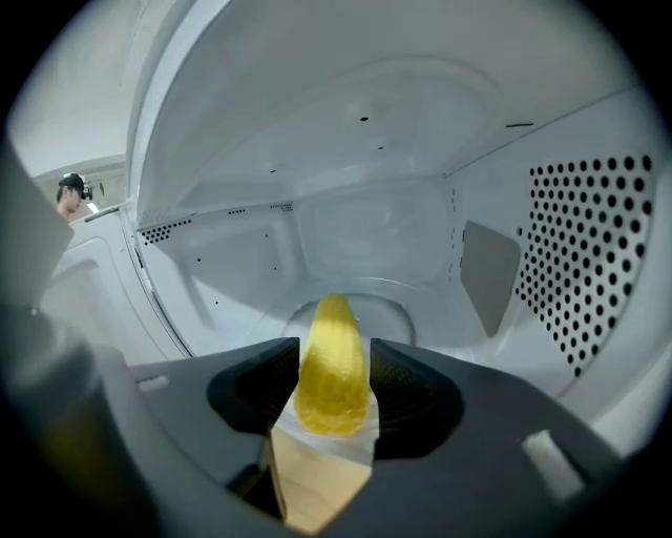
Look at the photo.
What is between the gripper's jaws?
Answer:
The gripper is holding a yellow ear of corn.
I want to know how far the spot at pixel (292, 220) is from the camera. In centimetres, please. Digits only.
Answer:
30.8
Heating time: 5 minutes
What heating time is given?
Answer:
5 minutes
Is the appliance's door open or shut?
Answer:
The door is open.
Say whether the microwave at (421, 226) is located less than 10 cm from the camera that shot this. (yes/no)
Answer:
no
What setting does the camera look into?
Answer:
The inside of a microwave
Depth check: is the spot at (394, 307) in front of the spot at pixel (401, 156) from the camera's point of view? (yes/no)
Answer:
no
